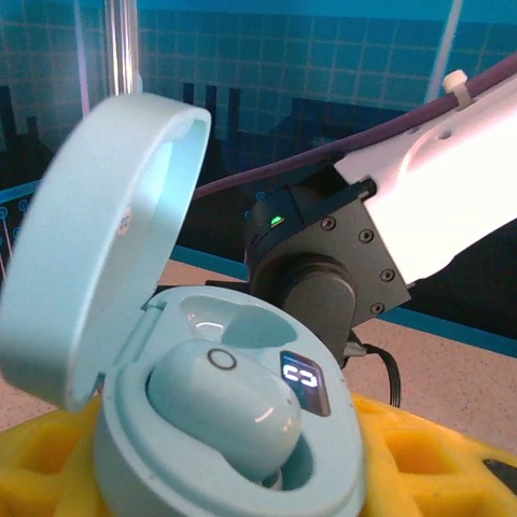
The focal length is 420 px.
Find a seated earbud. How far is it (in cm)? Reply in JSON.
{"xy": [223, 405], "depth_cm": 5.1}
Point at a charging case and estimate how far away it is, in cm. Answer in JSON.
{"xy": [170, 458], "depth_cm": 4.6}
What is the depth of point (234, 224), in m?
0.769
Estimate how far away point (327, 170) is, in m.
0.206
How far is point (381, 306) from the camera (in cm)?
18.7
